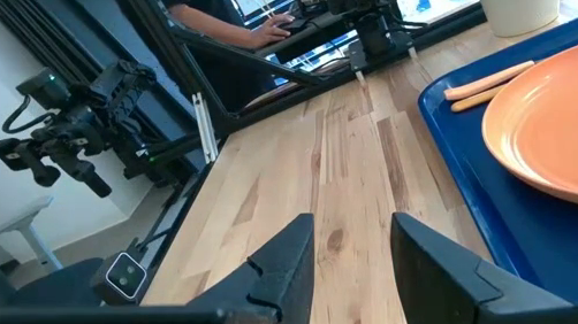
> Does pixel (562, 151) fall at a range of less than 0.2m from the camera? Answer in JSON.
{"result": false}
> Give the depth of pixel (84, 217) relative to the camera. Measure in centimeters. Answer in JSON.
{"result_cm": 306}
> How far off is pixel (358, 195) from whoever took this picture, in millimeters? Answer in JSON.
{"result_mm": 413}
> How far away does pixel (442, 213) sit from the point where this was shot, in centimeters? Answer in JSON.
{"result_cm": 33}
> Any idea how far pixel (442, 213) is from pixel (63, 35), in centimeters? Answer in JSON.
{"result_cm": 305}
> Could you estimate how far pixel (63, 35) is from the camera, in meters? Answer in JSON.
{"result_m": 2.70}
